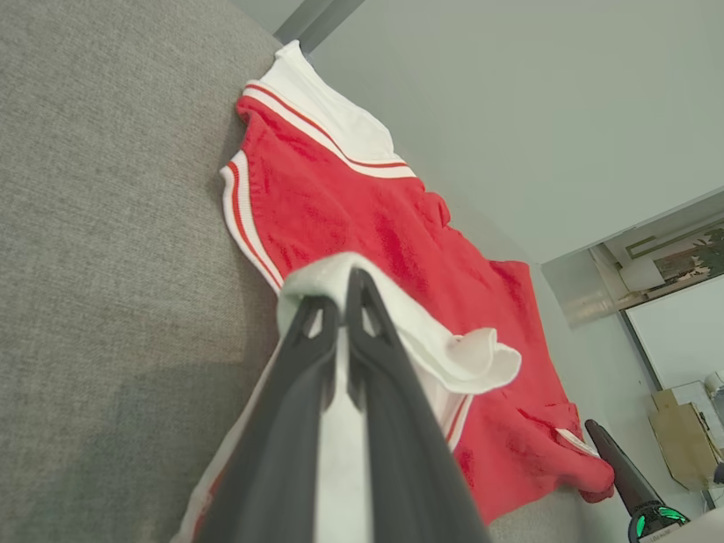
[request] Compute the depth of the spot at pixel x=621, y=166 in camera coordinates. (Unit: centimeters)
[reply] It's roughly 97.5 cm from the lens.
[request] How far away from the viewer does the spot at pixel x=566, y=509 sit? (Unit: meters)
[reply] That's 0.368 m.
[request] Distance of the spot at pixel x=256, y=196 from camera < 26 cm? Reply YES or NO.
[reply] YES
